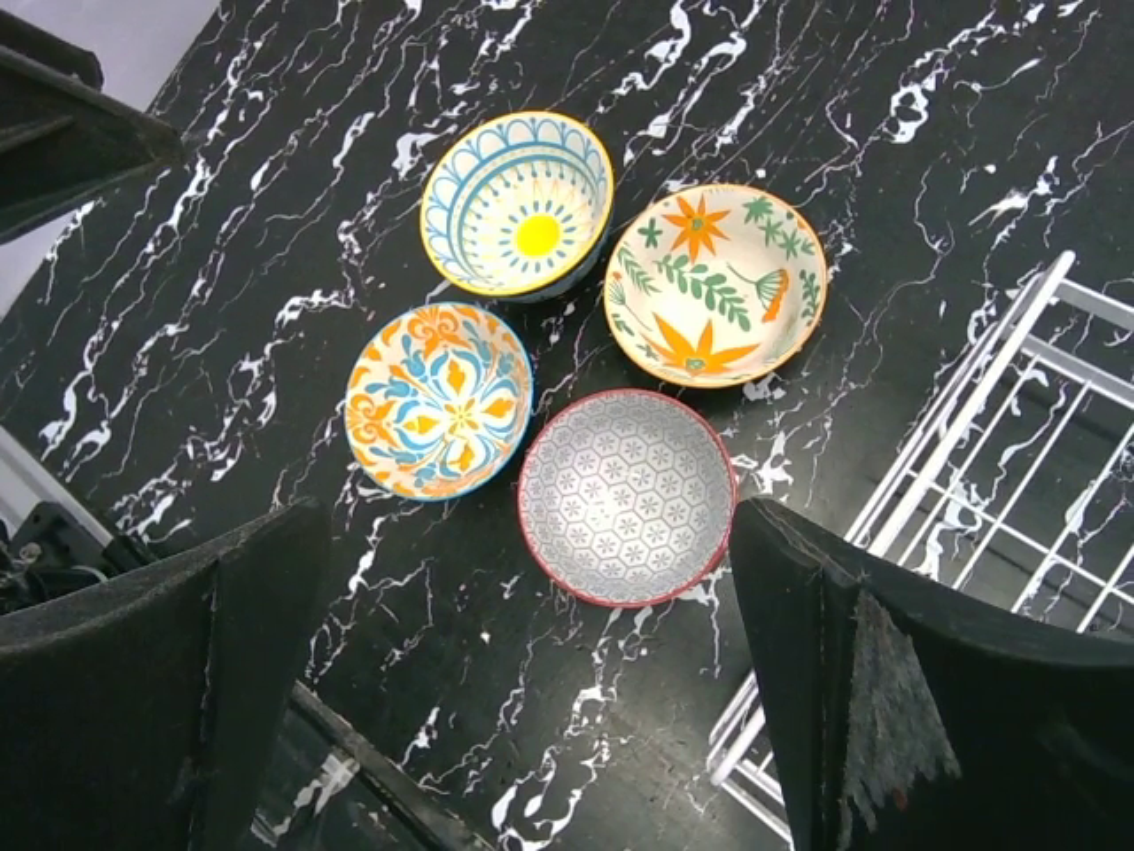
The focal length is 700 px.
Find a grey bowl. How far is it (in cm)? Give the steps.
Pixel: (628, 499)
Edges: (518, 498), (736, 498)
Size in the image = 736 - 518 = 218 px
Real size ≈ 11.7 cm
Distance = focal length · real size / size in the image = 700 · 11.7 / 218 = 37.6 cm
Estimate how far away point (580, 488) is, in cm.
41.8
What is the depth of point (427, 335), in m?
0.443
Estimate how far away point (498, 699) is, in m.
0.422
